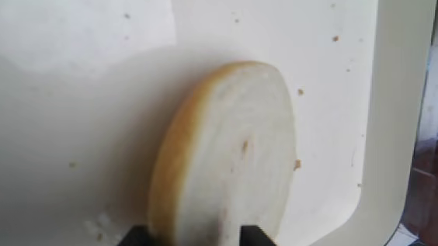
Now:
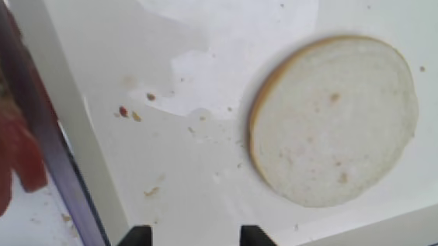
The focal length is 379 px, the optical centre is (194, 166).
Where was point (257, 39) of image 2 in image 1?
[98, 57]
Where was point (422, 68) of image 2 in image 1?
[300, 91]
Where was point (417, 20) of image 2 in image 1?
[291, 35]
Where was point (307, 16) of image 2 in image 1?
[164, 27]
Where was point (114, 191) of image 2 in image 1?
out of view
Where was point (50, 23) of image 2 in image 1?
out of view
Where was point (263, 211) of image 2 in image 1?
out of view
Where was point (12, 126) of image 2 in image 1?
out of view
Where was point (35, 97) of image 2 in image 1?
out of view
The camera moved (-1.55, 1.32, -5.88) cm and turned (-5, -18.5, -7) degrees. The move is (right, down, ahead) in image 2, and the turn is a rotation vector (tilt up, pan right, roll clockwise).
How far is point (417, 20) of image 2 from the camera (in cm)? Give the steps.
In image 1: (291, 35)
Lens distortion: small
Corrected for the turn = (291, 35) rotated by (5, 18.5, 7) degrees = (468, -5)
Shift in x = 468 − 417 = 51 px
Pixels from centre = 468 − 194 = 274 px
Depth = (focal length × move right − pixels from centre × move ahead) / shift = (379 × (-1.55) − 274 × (-5.88)) / 51 = (-587.45 − (-1611.12)) / 51 = 1023.67 / 51 = 20.1 cm
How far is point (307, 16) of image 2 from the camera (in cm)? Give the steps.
In image 1: (164, 27)
Lens distortion: small
Corrected for the turn = (164, 27) rotated by (5, 18.5, 7) degrees = (310, -13)
Shift in y = -13 − 16 = -29 px
Pixels from centre = -13 − 166 = -179 px
Depth = (focal length × move down − pixels from centre × move ahead) / shift = (379 × 1.32 − (-179) × (-5.88)) / (-29) = (500.28 − 1052.52) / (-29) = -552.24 / (-29) = 19.0 cm
